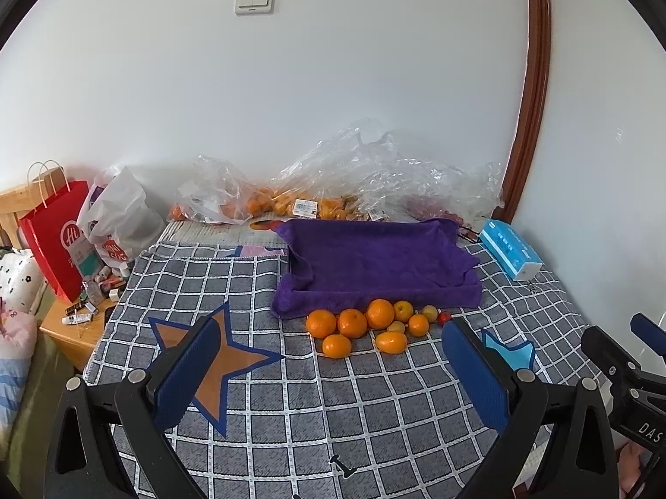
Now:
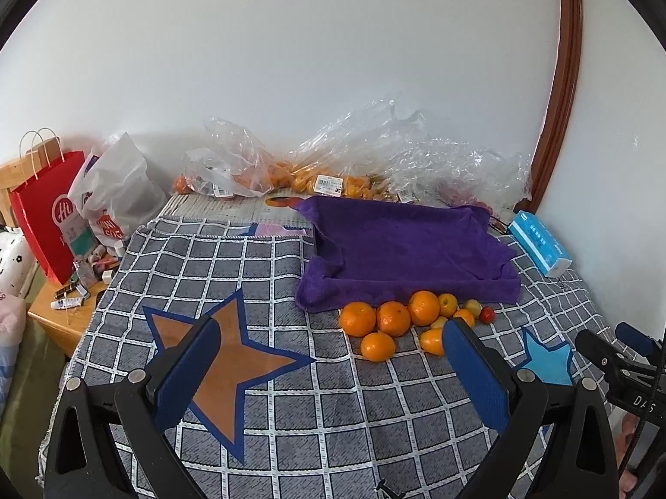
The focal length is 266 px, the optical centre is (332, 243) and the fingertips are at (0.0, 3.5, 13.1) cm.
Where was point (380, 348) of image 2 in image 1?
[337, 347]
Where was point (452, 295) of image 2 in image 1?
[407, 302]
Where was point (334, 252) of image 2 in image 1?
[305, 269]
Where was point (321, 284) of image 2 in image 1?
[290, 296]
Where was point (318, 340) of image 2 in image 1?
[288, 341]
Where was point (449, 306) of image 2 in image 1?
[404, 312]
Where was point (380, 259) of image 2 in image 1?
[347, 273]
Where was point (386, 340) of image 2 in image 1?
[344, 341]
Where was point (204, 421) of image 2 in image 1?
[196, 404]
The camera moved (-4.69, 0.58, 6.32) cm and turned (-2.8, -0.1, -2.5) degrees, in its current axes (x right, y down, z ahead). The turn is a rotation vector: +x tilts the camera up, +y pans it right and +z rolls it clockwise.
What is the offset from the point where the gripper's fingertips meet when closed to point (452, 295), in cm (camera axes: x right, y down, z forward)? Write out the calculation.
In image 1: (407, 302)
Lens distortion: too large to triangulate
Depth by eye ≈ 31.5 cm
Right of the camera ≈ 15.5 cm
Down from the camera ≈ 6.7 cm
Offset = (right, down, depth) - fingertips = (15.5, 6.7, 31.5) - (0.0, 3.5, 13.1) = (15.5, 3.2, 18.4) cm
Between the fingers? no
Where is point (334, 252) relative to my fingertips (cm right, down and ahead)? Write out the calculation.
In image 1: (305, 269)
Lens distortion: small
Corrected for the turn = (305, 269) rotated by (2.8, 0.1, 2.5) degrees = (305, 255)
Disparity in x = 305 - 334 = -29 px
Pixels from centre = 305 - 332 = -27 px
Depth = (focal length · move right - pixels from centre · move ahead) / disparity = (266 · (-4.69) - (-27) · 6.32) / (-29) = (-1247.54 - (-170.64)) / (-29) = -1076.9 / (-29) = 37.1 cm
Right of the camera = (x - centre x) · depth / focal length = (334 - 332) · 37.1 / 266 = 0.3 cm
Down from the camera = (y - centre y) · depth / focal length = (252 - 243) · 37.1 / 266 = 1.3 cm
Offset = (right, down, depth) - fingertips = (0.3, 1.3, 37.1) - (0.0, 3.5, 13.1) = (0.3, -2.2, 24.0) cm
Between the fingers? no
